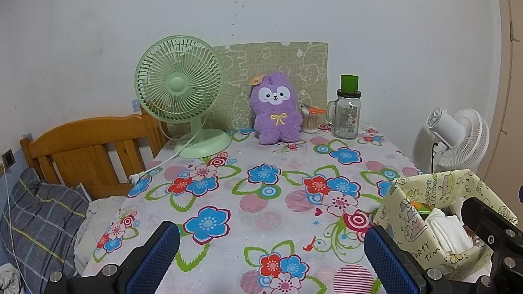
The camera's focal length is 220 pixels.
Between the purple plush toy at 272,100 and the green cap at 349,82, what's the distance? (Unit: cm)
22.6
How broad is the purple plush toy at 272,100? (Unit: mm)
124
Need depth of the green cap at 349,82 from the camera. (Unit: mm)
575
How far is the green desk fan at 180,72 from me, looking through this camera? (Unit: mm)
440
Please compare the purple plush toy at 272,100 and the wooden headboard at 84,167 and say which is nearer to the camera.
purple plush toy
